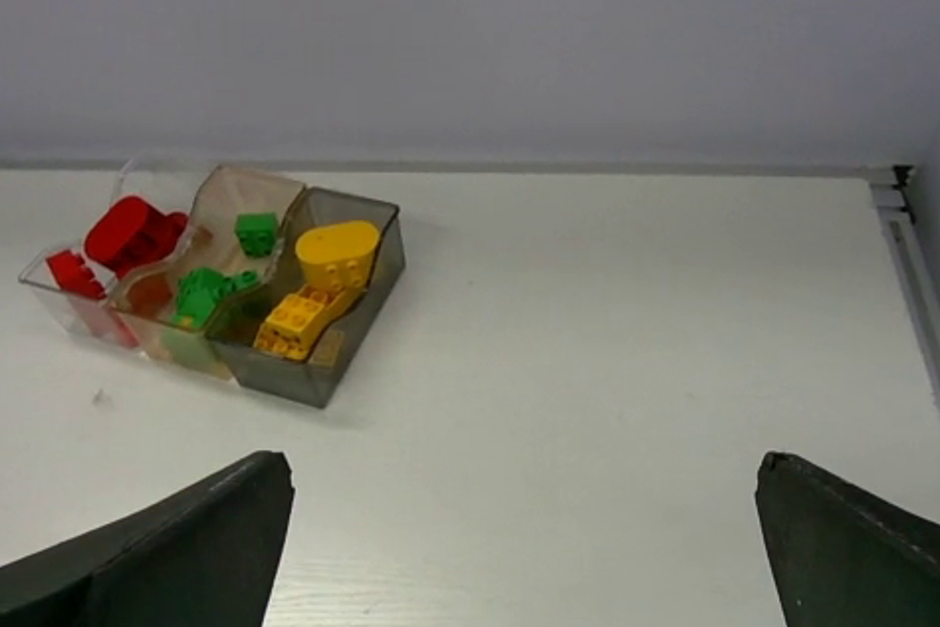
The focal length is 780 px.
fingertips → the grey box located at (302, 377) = 0.422 m
